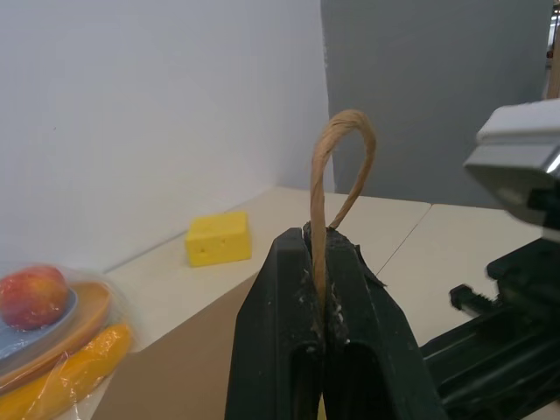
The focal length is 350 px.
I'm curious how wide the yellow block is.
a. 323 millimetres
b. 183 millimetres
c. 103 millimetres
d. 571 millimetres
c
